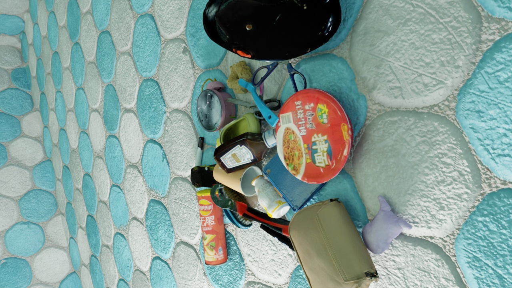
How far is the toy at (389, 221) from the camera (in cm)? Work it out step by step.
Edge pixels: (369, 250), (402, 218)
Real size across the line of sight ~ 8.7 cm
Size in pixels = sqrt((402 - 369)**2 + (250 - 218)**2) = 46 px
Focal length ~ 370 px
Depth = focal length * real size / size in pixels = 370 * 8.7 / 46 = 70.0 cm
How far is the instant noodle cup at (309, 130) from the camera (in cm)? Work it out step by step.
Edge pixels: (313, 88), (313, 184)
Real size across the line of sight ~ 19.7 cm
Size in pixels = 184 - 88 = 96 px
Depth = focal length * real size / size in pixels = 370 * 19.7 / 96 = 75.9 cm
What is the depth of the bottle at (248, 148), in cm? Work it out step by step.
Edge pixels: (217, 163), (275, 137)
Real size across the line of sight ~ 15.2 cm
Size in pixels = sqrt((275 - 217)**2 + (163 - 137)**2) = 64 px
Depth = focal length * real size / size in pixels = 370 * 15.2 / 64 = 87.9 cm
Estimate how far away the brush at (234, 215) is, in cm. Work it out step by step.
Edge pixels: (230, 188), (241, 228)
Real size across the line of sight ~ 11.4 cm
Size in pixels = sqrt((241 - 230)**2 + (228 - 188)**2) = 41 px
Depth = focal length * real size / size in pixels = 370 * 11.4 / 41 = 102.9 cm
